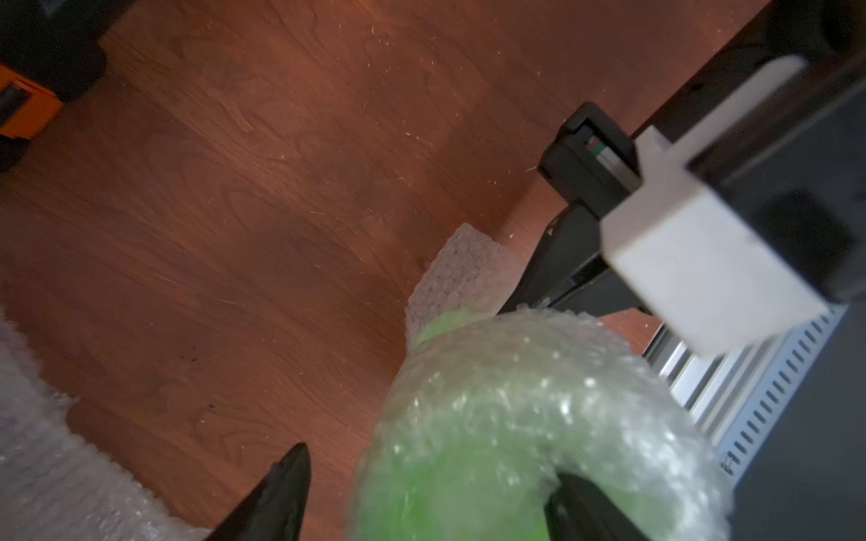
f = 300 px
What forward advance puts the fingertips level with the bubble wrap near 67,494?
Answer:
6.0 centimeters more.
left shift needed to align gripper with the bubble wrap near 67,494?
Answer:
yes
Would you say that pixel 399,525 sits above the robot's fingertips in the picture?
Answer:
No.
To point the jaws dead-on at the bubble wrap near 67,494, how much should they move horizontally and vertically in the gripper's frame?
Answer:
Shift 24.8 centimeters to the left and 13.1 centimeters down.
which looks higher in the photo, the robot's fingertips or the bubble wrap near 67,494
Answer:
The robot's fingertips are higher in the photo.
